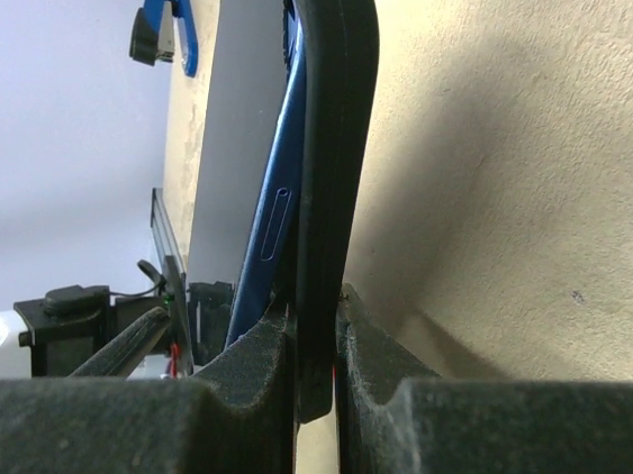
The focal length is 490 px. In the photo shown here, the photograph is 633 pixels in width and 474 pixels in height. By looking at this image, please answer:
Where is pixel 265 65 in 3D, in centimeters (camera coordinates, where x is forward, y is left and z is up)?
(13.2, 1.4, 4.6)

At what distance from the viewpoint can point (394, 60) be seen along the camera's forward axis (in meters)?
0.17

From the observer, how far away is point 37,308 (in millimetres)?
449

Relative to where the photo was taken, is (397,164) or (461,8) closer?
(461,8)

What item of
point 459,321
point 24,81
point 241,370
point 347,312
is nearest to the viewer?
point 241,370

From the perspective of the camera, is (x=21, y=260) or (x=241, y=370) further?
(x=21, y=260)

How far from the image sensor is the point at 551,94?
0.361ft

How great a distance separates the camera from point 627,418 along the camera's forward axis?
1.29 inches

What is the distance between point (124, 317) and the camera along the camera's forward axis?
47.7 cm

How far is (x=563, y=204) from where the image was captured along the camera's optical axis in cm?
10.7

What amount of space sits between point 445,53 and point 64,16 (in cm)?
61.1

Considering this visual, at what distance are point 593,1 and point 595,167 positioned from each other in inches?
1.38

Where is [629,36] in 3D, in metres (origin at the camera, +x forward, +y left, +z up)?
(0.094, -0.061, 0.039)

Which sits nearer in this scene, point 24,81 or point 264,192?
point 264,192

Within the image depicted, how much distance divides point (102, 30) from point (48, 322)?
1.270ft

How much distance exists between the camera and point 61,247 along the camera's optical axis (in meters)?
0.72

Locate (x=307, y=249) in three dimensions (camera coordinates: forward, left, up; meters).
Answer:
(0.099, 0.002, -0.003)

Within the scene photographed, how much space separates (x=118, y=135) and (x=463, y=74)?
2.089 feet

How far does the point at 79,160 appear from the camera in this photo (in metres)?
0.68

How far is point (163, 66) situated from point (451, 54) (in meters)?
0.60

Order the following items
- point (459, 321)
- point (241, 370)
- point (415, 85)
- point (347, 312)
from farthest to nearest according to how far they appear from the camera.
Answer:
point (415, 85)
point (459, 321)
point (347, 312)
point (241, 370)

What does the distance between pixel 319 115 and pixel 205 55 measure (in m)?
0.41

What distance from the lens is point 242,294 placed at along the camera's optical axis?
0.11 meters
